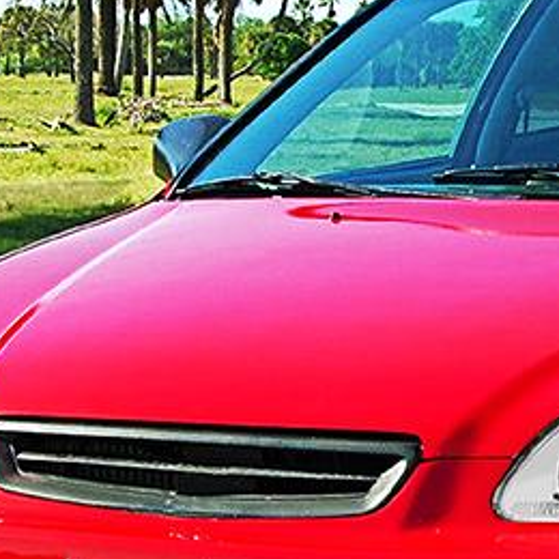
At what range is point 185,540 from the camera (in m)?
3.29

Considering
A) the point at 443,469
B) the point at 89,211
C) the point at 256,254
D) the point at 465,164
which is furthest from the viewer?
the point at 89,211

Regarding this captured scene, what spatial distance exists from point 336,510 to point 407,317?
0.39 meters

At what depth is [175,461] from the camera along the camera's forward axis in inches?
134

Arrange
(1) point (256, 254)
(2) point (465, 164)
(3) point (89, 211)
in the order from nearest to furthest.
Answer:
(1) point (256, 254) < (2) point (465, 164) < (3) point (89, 211)

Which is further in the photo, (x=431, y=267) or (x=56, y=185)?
(x=56, y=185)

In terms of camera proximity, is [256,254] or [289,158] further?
[289,158]

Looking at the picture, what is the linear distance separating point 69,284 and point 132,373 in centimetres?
46

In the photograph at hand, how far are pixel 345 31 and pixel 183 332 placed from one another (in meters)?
1.72

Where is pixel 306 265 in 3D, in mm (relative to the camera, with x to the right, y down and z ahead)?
(43, -22, 3841)

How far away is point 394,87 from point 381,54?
9 cm

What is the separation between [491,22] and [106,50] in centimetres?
5898

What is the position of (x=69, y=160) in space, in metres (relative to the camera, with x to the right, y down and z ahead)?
(-2.94, -1.68, 34.16)

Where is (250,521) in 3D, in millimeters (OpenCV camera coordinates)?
(-39, 329, 3289)

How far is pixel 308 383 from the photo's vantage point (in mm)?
3389

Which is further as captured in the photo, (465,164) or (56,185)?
(56,185)

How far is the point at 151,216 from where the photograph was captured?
14.6 ft

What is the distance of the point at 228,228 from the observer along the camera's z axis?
165 inches

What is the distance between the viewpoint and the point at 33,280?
401 centimetres

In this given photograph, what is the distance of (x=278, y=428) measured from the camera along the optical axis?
3334mm

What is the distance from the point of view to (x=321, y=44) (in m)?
5.16

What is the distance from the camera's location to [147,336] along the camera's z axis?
142 inches

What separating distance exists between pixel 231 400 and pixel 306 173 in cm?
133
